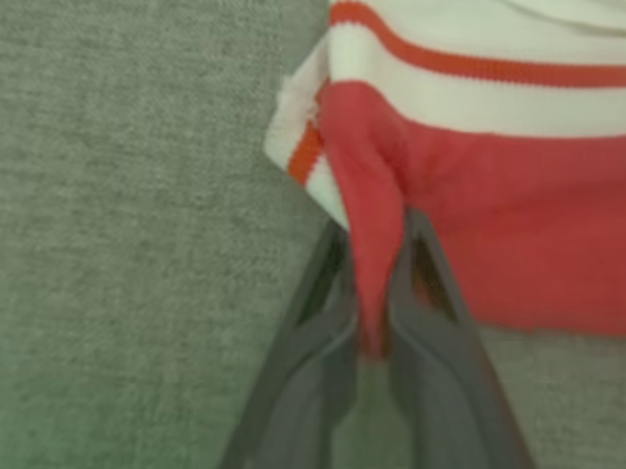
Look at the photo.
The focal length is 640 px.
depth from camera for the spot at x=15, y=260
Answer in millimeters. Roughly is fine.
Answer: Roughly 103 millimetres from the viewpoint.
Would you say the spot at x=24, y=277 or the spot at x=451, y=392 is farther from the camera?
Answer: Farther: the spot at x=24, y=277
Estimate the camera's range to the spot at x=362, y=135. Answer in millimeters. Roughly is fine.
Answer: The spot at x=362, y=135 sits about 102 millimetres away.
Compute the norm of the vector from the spot at x=101, y=417 to the spot at x=123, y=72. Answer in millimeters. Roughly is fine.
Answer: Just about 57 millimetres.
Tell me the distance from the camera to the spot at x=562, y=325. Answer in millimeters. Roughly is fine.
Answer: About 104 millimetres from the camera.
What distance is the spot at x=123, y=72 from the camera at? Answer in millimeters. Roughly is fine.
Answer: That's 111 millimetres.
please estimate depth for the spot at x=101, y=417
Answer in millimeters. Roughly is fine.
Answer: Approximately 99 millimetres.
